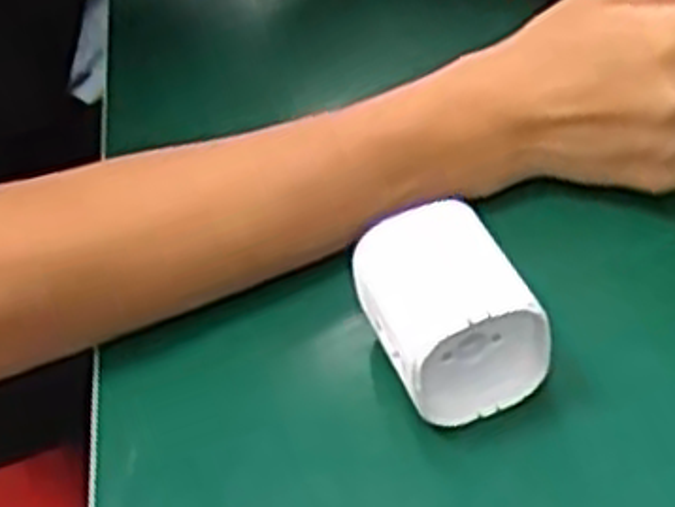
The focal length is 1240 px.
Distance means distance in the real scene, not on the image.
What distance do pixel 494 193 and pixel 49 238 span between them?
0.644ft

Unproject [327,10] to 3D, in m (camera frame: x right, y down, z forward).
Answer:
(-0.007, -0.157, 0.793)

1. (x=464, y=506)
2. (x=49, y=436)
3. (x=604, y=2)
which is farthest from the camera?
(x=49, y=436)

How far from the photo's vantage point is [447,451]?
0.467m

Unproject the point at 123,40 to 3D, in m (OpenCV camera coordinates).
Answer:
(-0.143, -0.142, 0.823)

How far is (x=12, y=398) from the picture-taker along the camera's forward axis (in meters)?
0.732

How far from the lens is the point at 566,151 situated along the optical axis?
1.754 ft

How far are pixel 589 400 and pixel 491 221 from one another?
102 millimetres

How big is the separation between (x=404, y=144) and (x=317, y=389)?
0.114 m

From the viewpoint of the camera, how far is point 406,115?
526mm

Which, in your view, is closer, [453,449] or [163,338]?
[453,449]

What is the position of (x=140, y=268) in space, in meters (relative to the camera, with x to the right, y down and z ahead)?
(-0.079, 0.006, 0.501)

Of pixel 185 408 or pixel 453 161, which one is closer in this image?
pixel 185 408

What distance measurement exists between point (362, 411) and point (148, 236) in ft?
0.356

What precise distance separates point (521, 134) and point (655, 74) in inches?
2.64

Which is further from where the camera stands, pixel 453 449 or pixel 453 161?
pixel 453 161

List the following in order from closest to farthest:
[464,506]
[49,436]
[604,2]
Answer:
[464,506], [604,2], [49,436]

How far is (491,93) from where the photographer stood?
527 mm

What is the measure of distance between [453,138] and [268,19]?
29.7cm

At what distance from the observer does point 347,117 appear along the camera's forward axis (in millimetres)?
527

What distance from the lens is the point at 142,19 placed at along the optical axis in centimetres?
80.6

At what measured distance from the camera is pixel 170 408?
486 millimetres

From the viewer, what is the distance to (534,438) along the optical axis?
0.465 metres
